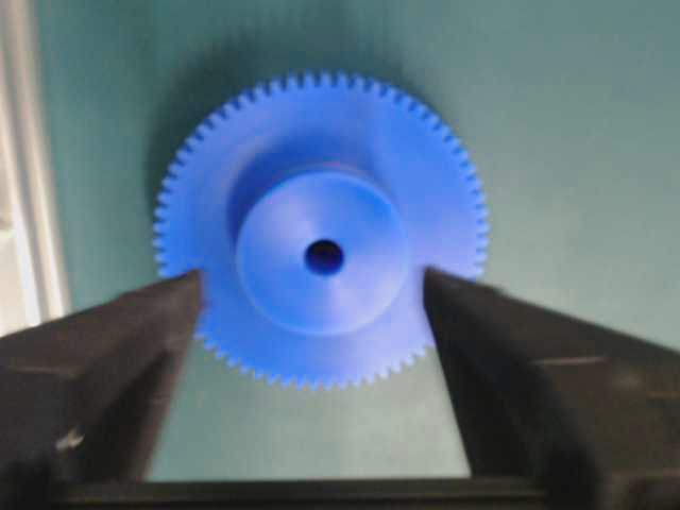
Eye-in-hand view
Out of the small gear @ (321, 256) and the point at (380, 401), the one further from the camera is the point at (380, 401).
Depth comparison of the point at (570, 444) and the point at (441, 222): the farther is the point at (441, 222).
The point at (550, 145) lies at roughly 21.6 centimeters from the camera.
The distance between the lens and the point at (587, 105) is 21.2 centimeters.
